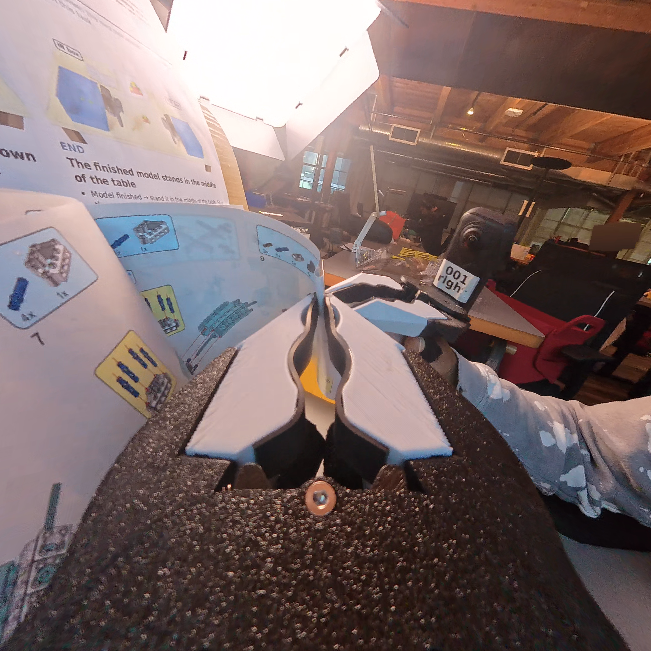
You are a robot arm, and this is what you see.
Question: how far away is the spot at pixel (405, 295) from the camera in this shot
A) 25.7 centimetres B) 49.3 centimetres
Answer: A

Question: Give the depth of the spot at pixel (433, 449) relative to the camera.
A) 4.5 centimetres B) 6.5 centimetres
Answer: B

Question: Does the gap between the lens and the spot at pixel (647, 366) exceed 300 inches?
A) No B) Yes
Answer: A

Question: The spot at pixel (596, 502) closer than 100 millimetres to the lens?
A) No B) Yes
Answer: A

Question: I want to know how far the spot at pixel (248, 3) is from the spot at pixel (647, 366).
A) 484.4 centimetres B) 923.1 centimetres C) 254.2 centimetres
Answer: A

